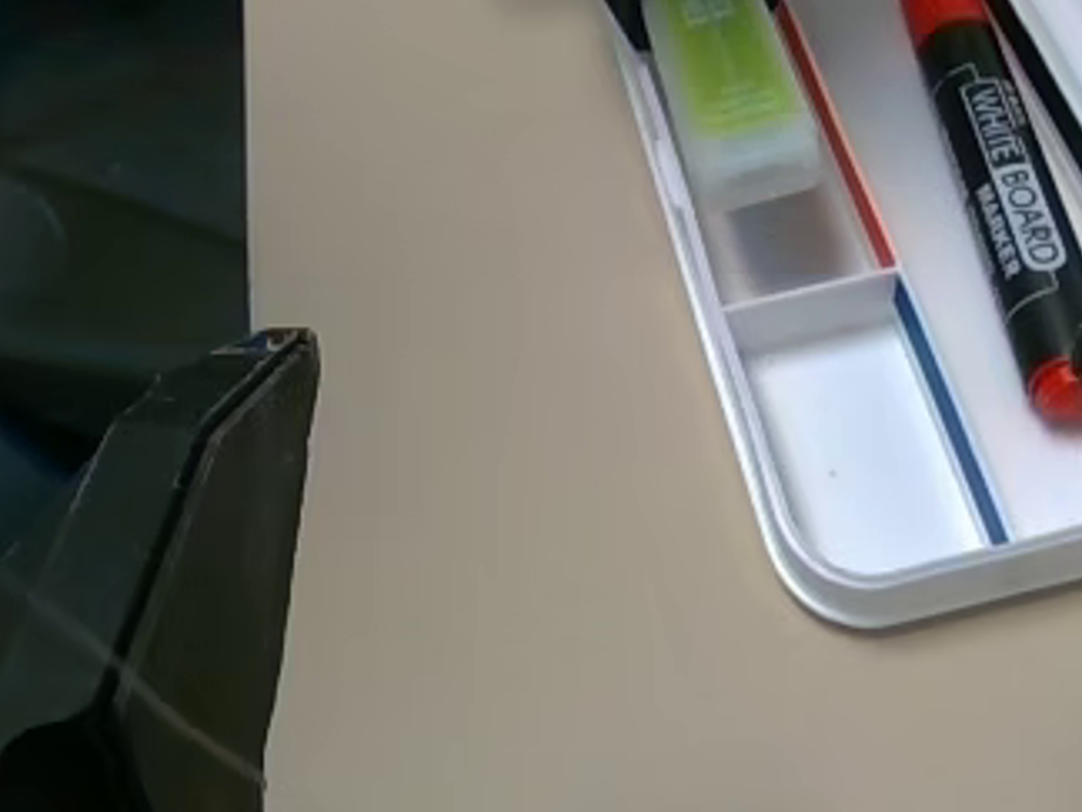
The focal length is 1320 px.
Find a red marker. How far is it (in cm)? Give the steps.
Pixel: (993, 182)
Endpoints: (965, 197), (1048, 170)
Apparent size = √((1048 - 965)² + (197 - 170)²) = 87 px
Physical size ≈ 1.7 cm
Depth = focal length · physical size / apparent size = 1320 · 1.7 / 87 = 25.8 cm
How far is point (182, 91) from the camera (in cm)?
144.0
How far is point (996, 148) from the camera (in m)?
0.265
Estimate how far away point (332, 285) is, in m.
0.285
